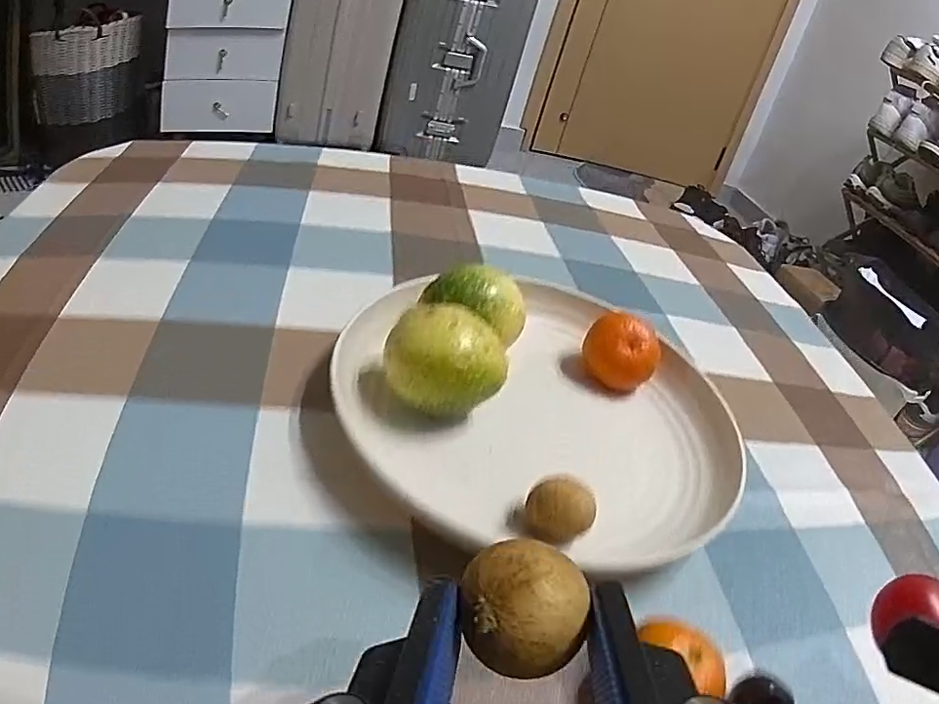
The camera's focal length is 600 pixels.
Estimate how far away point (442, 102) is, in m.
1.47
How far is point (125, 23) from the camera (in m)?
1.05
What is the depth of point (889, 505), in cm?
33.7
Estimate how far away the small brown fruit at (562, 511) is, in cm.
22.8
